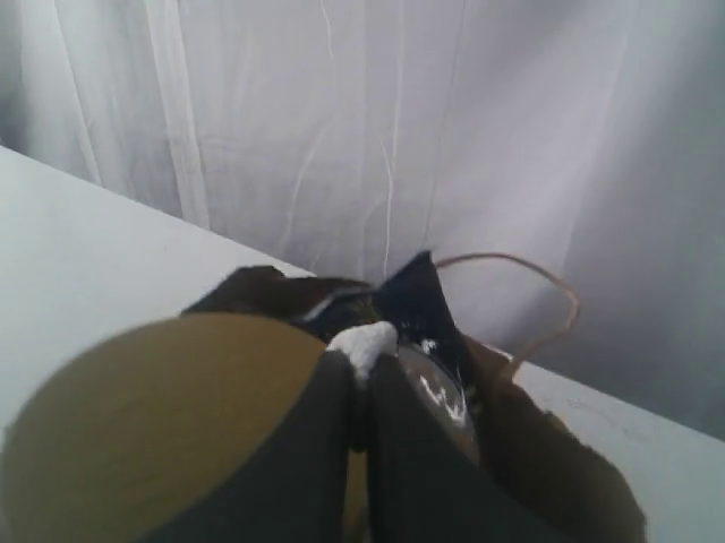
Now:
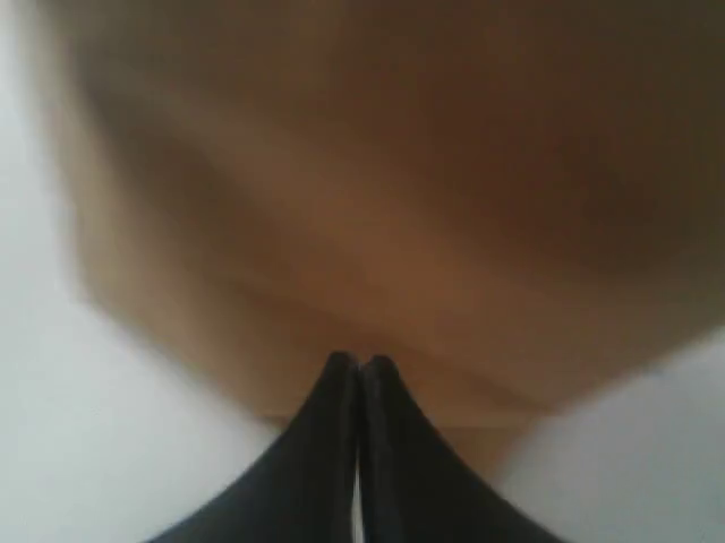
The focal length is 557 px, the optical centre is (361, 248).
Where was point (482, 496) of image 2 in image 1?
on the gripper
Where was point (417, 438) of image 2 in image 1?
on the gripper
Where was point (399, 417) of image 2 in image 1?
on the gripper
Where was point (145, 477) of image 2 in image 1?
out of view
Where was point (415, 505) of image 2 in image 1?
on the gripper
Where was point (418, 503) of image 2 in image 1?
on the gripper
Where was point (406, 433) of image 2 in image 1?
on the gripper
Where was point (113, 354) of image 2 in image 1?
out of view
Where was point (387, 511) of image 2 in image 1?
on the gripper
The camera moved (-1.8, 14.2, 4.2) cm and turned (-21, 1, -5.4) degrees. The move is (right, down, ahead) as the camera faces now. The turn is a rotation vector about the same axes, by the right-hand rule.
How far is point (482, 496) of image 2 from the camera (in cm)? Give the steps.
In image 1: it moves with the camera, so can't triangulate
Depth: about 7.0 cm
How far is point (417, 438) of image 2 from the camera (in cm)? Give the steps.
In image 1: it moves with the camera, so can't triangulate
Depth: about 8.4 cm
